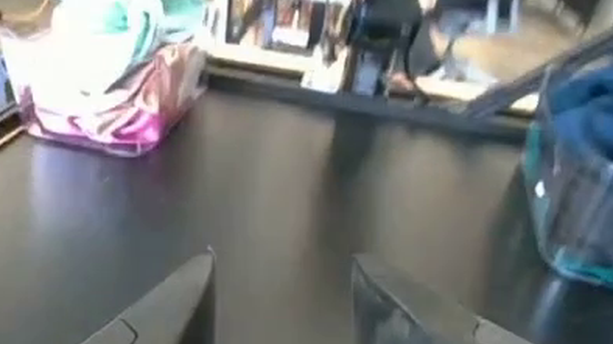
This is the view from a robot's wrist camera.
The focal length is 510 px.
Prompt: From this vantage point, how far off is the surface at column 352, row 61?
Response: 670 mm

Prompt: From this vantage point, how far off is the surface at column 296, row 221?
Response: 446 mm

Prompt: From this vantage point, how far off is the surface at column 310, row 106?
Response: 670 mm

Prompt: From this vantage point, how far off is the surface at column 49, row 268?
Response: 353 mm

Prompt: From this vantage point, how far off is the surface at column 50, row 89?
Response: 481 mm

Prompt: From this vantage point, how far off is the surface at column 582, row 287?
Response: 427 mm

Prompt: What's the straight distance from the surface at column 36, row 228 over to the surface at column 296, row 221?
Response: 220 mm

